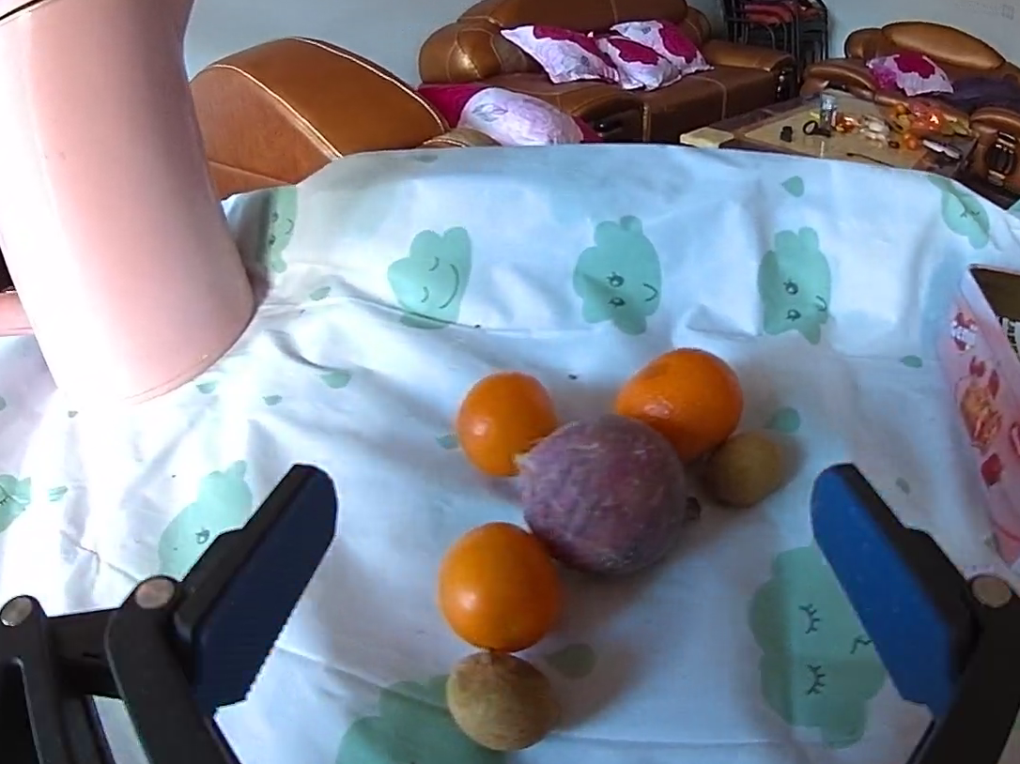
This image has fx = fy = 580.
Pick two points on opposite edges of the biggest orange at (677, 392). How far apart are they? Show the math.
Real size: about 3.9 cm
Edges: (643, 367), (733, 434)
Size in pixels = sqrt((733 - 643)^2 + (434 - 367)^2) = 112 px
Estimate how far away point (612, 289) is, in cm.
28.6
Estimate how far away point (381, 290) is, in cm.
29.4
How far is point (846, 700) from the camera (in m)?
0.119
